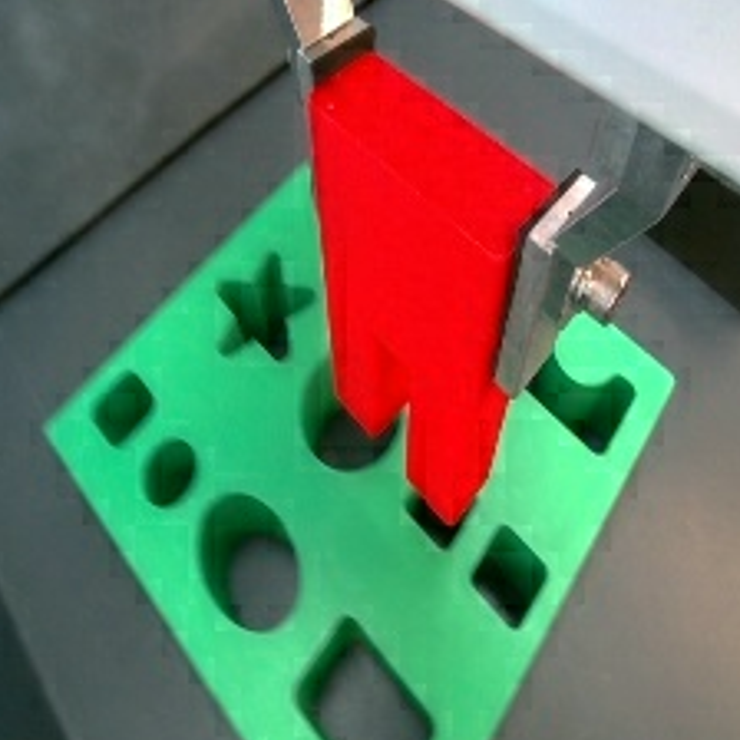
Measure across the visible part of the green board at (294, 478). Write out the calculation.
True size ≈ 24.3 cm
Edge pixels: (96, 376), (554, 613)
Apparent size = √((554 - 96)² + (613 - 376)²) = 516 px
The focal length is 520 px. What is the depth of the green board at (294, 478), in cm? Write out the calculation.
Distance = focal length · true size / apparent size = 520 · 24.3 / 516 = 24.5 cm
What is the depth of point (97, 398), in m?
0.27
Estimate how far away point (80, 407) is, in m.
0.26
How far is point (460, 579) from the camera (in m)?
0.23
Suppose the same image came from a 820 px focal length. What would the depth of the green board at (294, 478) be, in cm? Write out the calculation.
Distance = focal length · true size / apparent size = 820 · 24.3 / 516 = 38.6 cm
